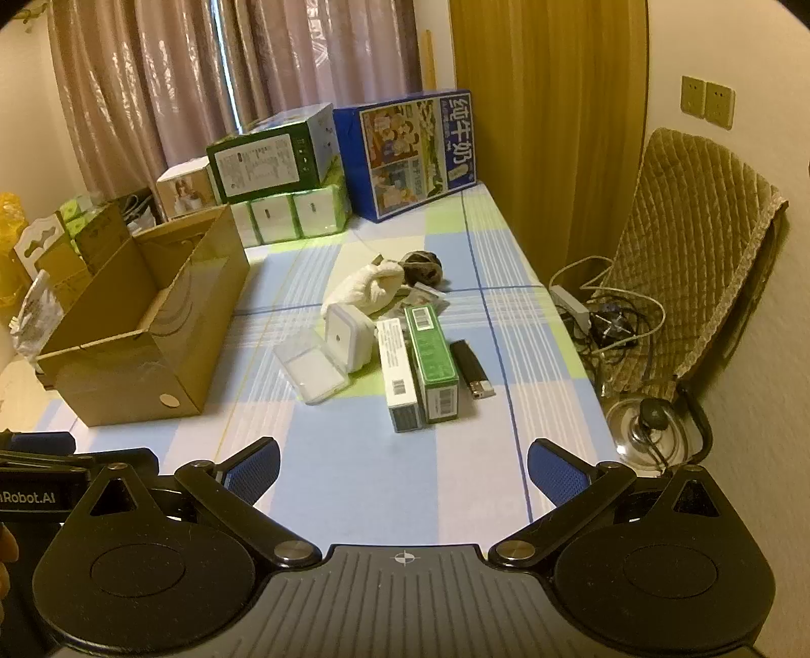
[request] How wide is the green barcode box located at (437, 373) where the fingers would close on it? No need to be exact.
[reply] 3 centimeters
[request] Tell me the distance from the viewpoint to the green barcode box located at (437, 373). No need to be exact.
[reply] 33 centimeters
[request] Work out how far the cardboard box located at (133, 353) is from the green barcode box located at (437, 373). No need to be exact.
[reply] 30 centimeters
